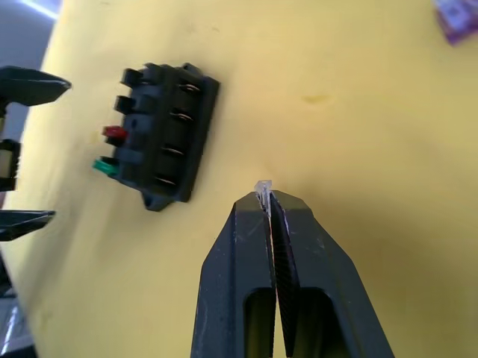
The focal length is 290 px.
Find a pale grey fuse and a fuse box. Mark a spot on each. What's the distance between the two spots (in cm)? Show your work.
Pale grey fuse: pixel (263, 189), depth ≈ 10.6 cm
Fuse box: pixel (164, 134), depth ≈ 14.4 cm
Gap across the image ≈ 5.2 cm
Depth gap = 14.4 − 10.6 = 3.8 cm
Distance = √(gap across the image² + depth gap²) = √(5.2² + 3.8²) = 6.4 cm
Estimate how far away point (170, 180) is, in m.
0.15
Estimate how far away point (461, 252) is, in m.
0.07
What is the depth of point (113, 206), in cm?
20.4
